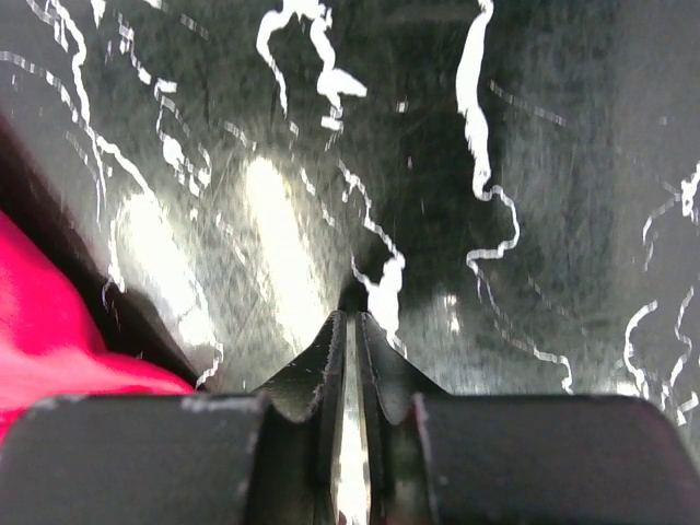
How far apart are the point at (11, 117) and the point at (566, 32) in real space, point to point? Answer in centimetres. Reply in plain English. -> I'd say 16.8 cm.
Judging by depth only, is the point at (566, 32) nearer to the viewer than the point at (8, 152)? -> Yes.
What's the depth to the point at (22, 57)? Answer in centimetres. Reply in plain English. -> About 12.8 cm from the camera.
